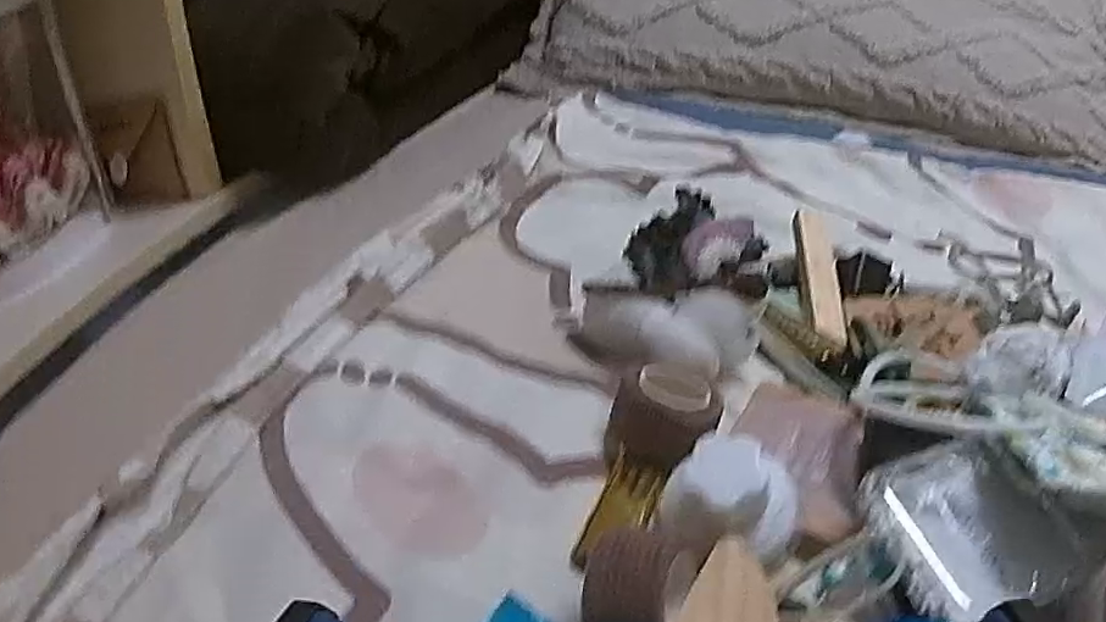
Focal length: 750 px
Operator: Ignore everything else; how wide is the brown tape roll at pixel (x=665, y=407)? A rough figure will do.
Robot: 4 cm
